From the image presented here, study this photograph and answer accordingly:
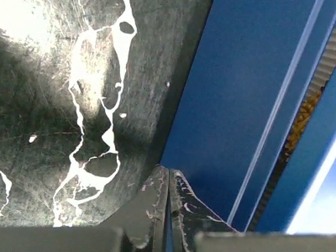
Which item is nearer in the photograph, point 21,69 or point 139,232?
point 139,232

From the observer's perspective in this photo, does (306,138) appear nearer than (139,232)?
No

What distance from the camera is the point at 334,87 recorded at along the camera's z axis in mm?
110

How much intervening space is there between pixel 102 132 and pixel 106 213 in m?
0.04

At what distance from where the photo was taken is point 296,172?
115 millimetres

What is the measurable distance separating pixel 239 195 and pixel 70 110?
0.246ft

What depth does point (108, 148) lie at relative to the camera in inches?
5.88

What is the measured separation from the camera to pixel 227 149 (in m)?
0.14

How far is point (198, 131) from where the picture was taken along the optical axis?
149mm

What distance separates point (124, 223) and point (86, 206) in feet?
0.25

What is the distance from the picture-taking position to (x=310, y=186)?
11.2 cm

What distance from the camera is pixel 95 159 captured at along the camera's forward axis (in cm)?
14.7

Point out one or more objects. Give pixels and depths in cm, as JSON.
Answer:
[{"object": "box wall", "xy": [257, 72], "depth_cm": 12.7}]

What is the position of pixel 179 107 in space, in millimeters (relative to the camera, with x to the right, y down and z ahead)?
(6, -9, 161)

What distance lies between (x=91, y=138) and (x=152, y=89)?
0.116 feet

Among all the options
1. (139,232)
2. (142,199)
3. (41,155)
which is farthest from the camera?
(41,155)

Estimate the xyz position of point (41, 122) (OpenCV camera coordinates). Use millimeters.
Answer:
(-49, -1, 127)

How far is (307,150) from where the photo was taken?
11.3 cm
